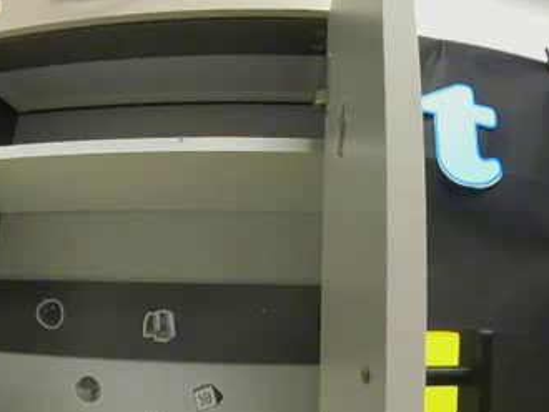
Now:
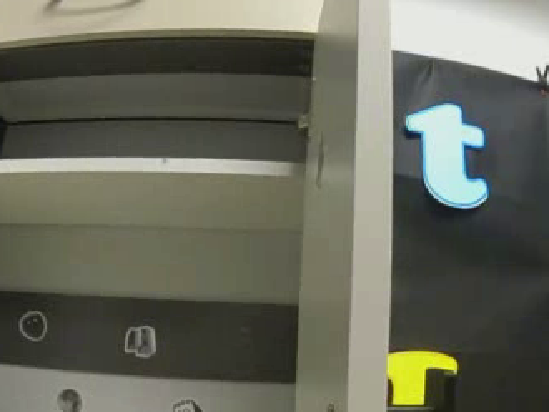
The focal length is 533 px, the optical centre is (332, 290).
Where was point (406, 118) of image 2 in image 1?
[422, 97]
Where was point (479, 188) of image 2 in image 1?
[493, 168]
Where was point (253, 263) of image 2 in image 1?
[272, 244]
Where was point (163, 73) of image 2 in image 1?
[176, 57]
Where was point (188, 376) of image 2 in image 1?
[209, 360]
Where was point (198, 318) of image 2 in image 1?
[218, 300]
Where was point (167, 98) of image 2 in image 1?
[179, 82]
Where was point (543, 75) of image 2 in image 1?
out of view
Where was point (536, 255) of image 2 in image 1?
out of view
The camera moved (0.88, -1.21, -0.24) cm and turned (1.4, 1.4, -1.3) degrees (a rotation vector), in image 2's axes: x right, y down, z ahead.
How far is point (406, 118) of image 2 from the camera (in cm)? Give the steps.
Same point in image 1: (422, 97)
Lens distortion: too large to triangulate
Depth ≈ 110.8 cm
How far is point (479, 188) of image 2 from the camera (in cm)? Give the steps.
Same point in image 1: (493, 168)
Lens distortion: too large to triangulate
Depth ≈ 111.2 cm
